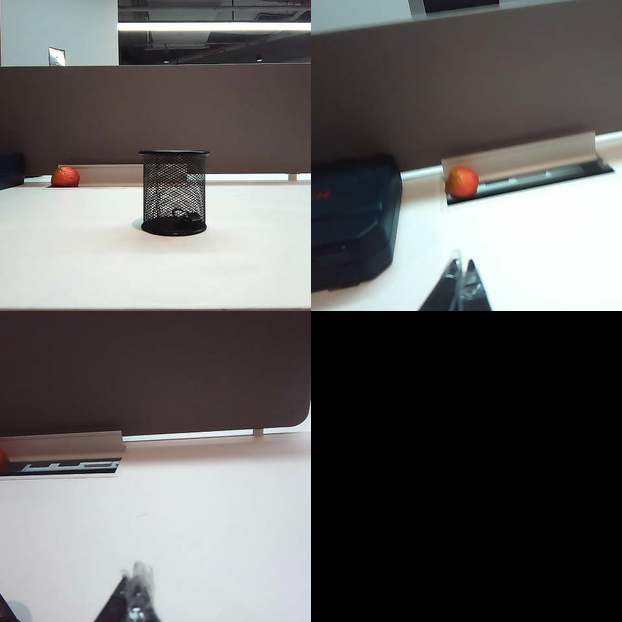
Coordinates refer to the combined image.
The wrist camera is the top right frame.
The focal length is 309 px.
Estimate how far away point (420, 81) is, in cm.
63.1
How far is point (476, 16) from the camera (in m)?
0.593
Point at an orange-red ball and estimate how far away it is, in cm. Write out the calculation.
Location: (462, 181)
Edges: (445, 182), (478, 182)
Size in pixels = 478 - 445 = 33 px
Physical size ≈ 7.1 cm
Depth = focal length · physical size / size in pixels = 309 · 7.1 / 33 = 66.5 cm
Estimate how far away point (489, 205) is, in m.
0.626
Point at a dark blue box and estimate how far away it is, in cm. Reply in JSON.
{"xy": [329, 222], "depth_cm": 48.7}
